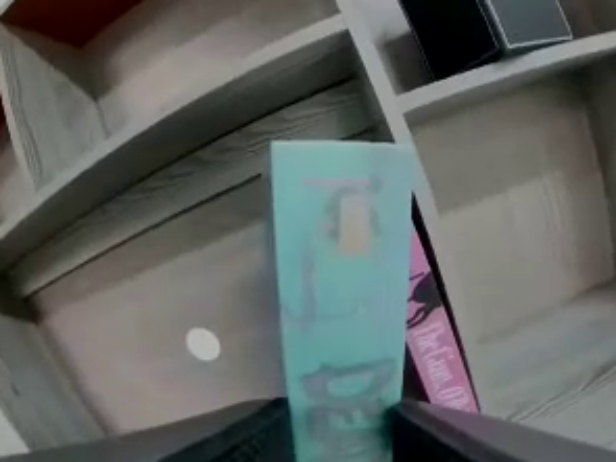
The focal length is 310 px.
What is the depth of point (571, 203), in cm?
32.5
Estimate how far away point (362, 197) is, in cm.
8.2
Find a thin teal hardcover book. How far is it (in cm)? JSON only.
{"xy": [341, 306], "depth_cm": 8.7}
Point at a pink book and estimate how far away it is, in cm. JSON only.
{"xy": [441, 348], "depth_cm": 19.5}
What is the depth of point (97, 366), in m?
0.408
